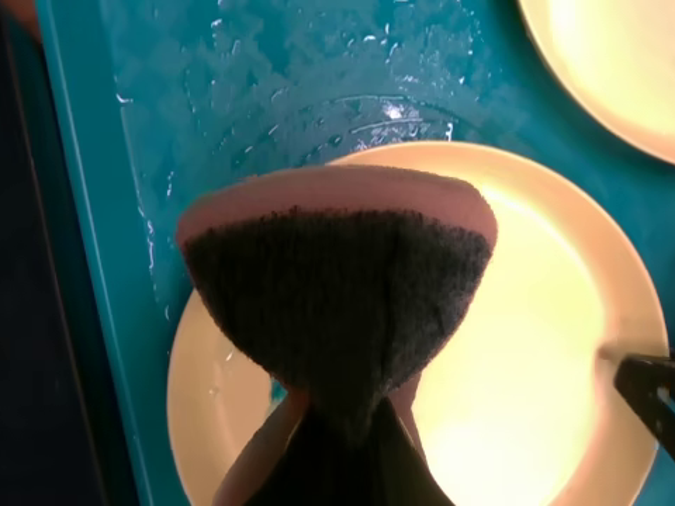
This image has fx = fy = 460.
<question>Judging by depth only, is pixel (553, 180) nearer to the viewer than the sponge at (335, 287)? Reply YES or NO.</question>
<answer>NO</answer>
